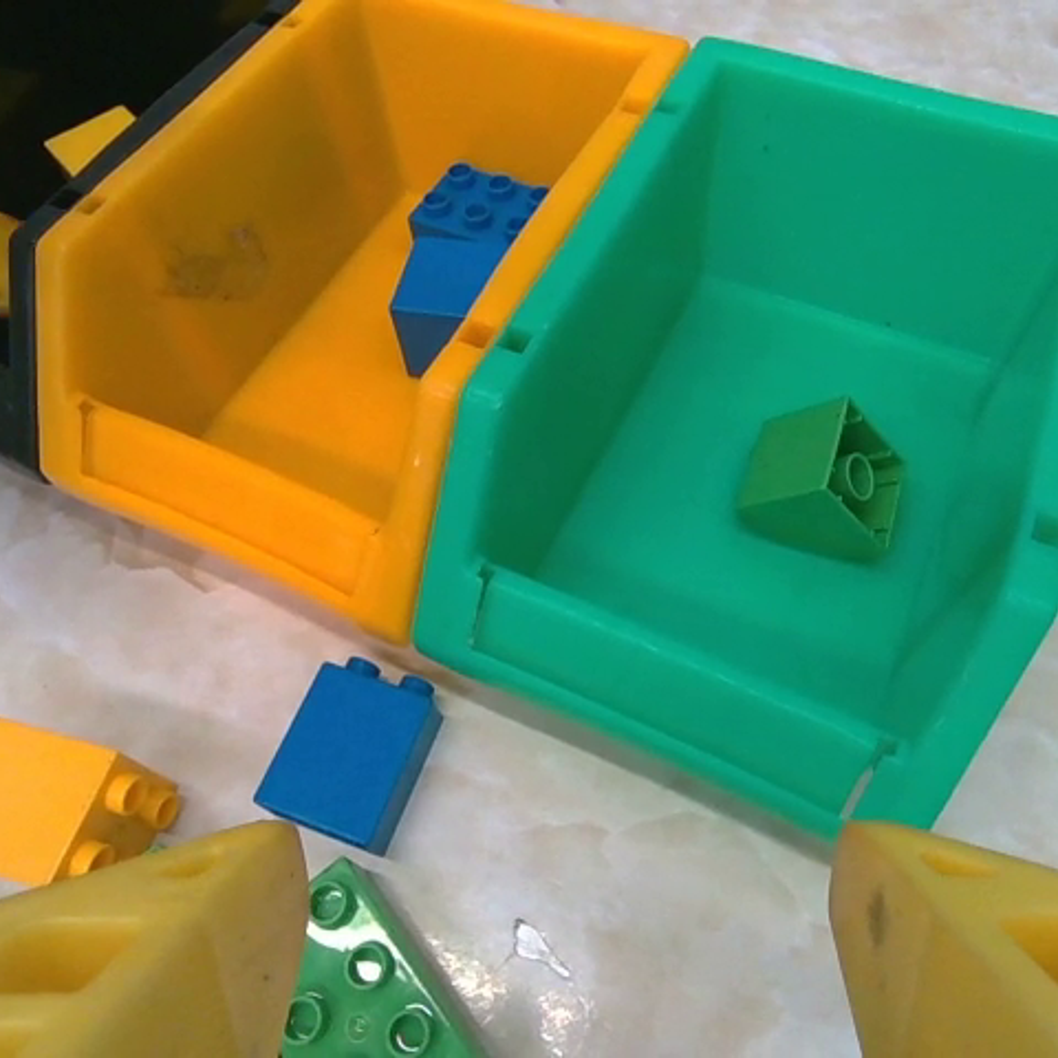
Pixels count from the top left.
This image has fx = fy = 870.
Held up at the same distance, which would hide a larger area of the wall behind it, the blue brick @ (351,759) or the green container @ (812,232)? The green container
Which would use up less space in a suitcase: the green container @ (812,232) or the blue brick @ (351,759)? The blue brick
